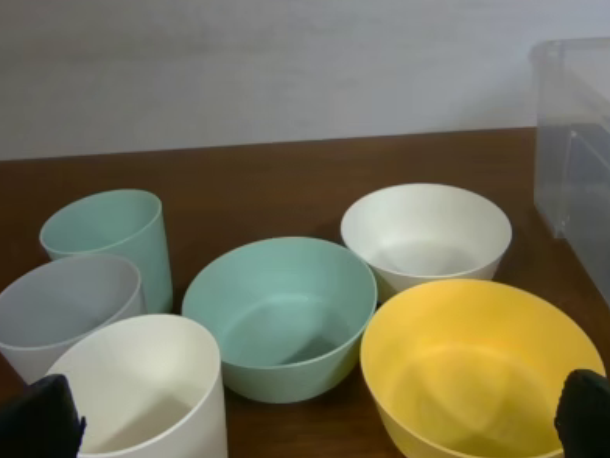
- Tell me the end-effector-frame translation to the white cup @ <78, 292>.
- 14.5 centimetres to the left, then 9.7 centimetres down, then 17.8 centimetres forward
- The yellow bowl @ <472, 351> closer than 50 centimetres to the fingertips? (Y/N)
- Y
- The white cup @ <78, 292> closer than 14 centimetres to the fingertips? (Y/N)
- N
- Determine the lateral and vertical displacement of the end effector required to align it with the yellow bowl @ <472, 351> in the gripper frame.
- 9.3 centimetres to the right, then 13.9 centimetres down
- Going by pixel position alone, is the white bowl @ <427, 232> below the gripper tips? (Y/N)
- N
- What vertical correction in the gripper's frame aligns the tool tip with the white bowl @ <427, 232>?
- 12.0 centimetres down
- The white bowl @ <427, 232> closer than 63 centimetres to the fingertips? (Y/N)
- Y
